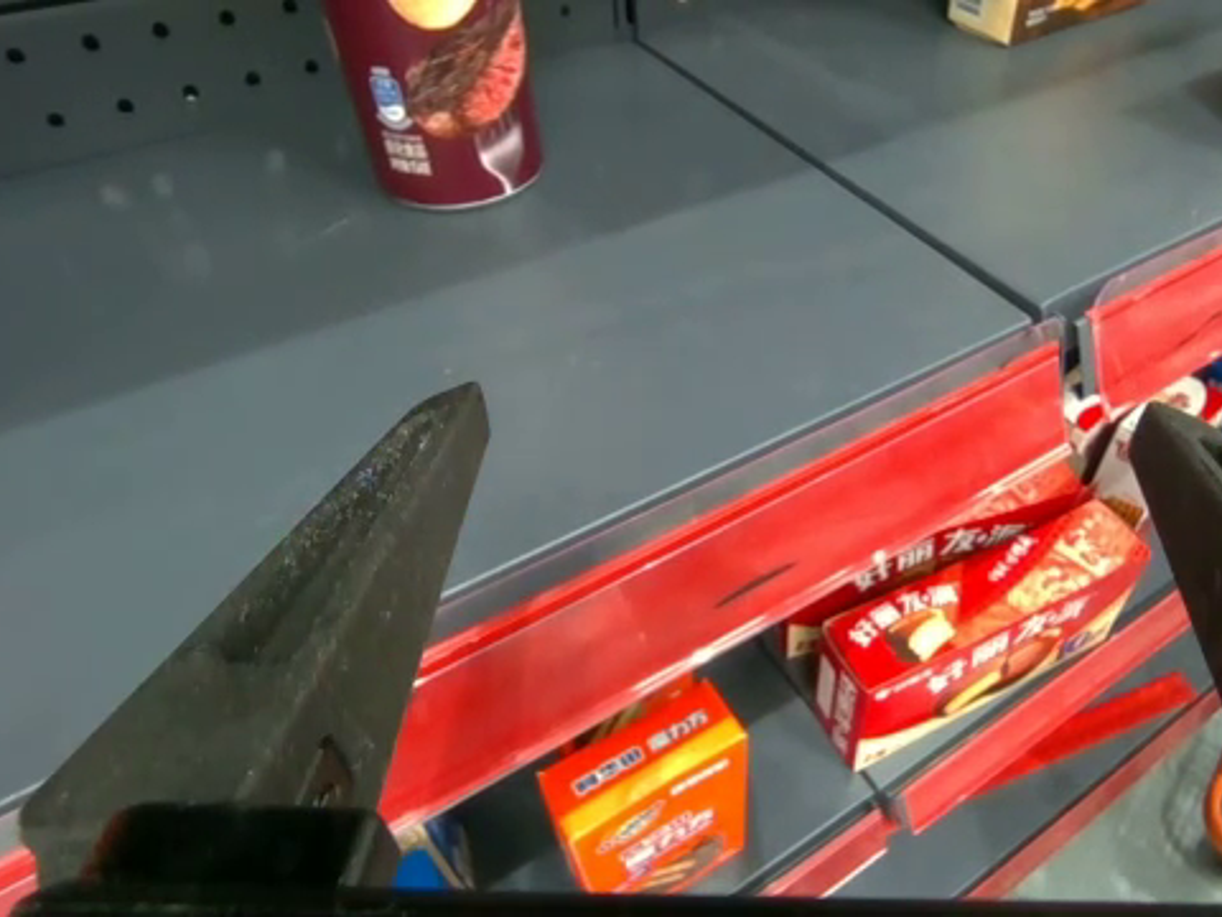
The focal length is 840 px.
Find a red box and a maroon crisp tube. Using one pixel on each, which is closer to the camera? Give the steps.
Red box: pixel (938, 648), depth ≈ 53.1 cm
Maroon crisp tube: pixel (434, 52), depth ≈ 26.6 cm
Comparison: 26.6 < 53.1
Closer: maroon crisp tube
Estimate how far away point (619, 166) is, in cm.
33.7
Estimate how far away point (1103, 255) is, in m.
0.293
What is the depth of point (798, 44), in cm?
42.3
